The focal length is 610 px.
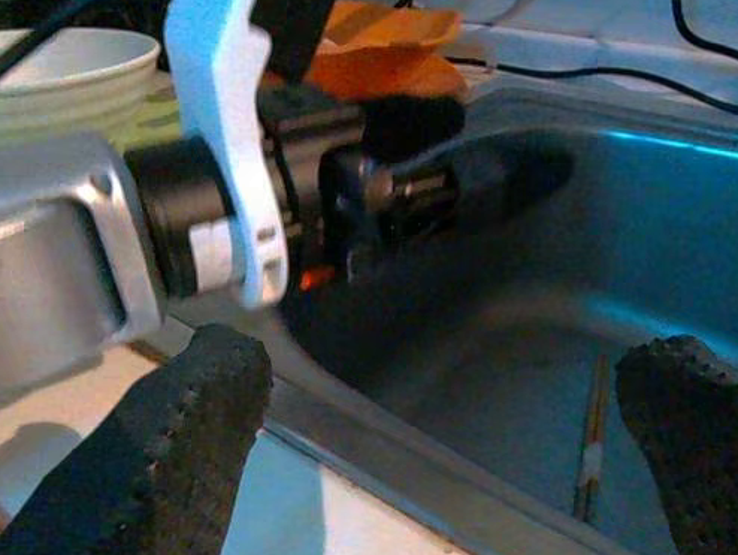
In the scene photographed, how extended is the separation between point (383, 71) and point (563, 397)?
0.27m

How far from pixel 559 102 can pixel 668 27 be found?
0.11m

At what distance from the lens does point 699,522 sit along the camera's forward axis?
0.08 meters

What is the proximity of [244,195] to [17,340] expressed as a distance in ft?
0.20

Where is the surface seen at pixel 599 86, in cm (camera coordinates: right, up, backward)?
(19.8, 16.5, -51.1)

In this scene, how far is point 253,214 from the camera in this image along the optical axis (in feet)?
0.53

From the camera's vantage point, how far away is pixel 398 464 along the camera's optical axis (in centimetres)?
18.0

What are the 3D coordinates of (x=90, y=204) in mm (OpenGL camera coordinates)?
(-64, 17, -143)

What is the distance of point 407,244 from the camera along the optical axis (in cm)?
18.3

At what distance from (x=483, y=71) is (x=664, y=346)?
51.7 centimetres

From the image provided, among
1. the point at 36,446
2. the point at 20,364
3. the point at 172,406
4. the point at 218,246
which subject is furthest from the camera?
the point at 36,446

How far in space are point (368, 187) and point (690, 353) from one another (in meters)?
0.10

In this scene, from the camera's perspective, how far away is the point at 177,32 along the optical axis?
0.16m

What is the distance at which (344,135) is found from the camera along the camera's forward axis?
0.17m

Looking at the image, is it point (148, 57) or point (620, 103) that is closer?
point (148, 57)

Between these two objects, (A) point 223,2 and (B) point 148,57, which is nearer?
(A) point 223,2

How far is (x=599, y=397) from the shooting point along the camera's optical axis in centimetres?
43.5

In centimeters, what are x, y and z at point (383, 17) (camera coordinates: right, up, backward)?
(1.2, 22.9, -53.7)

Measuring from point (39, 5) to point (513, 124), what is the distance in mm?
438

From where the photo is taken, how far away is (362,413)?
0.656ft

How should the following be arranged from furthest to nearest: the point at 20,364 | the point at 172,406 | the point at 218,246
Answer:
1. the point at 218,246
2. the point at 20,364
3. the point at 172,406

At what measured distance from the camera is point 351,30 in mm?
541

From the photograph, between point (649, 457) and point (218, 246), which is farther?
point (218, 246)
